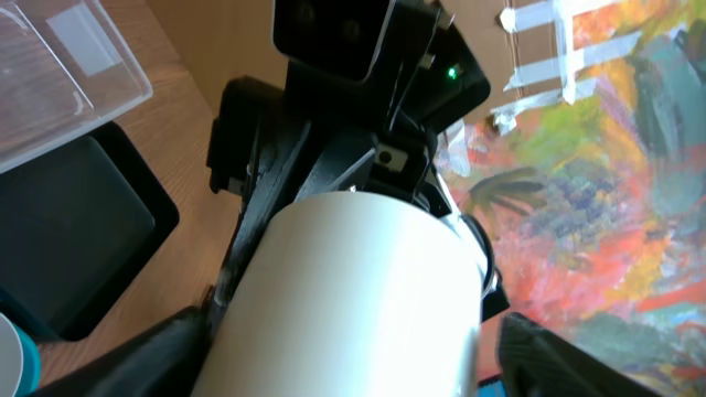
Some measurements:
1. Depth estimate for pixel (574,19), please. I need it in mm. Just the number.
774
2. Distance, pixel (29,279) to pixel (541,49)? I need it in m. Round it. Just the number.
0.98
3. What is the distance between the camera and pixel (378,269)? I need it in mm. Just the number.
86
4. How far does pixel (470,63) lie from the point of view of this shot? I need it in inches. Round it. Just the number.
8
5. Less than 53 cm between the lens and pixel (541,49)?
no
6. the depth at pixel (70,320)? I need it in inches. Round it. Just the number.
16
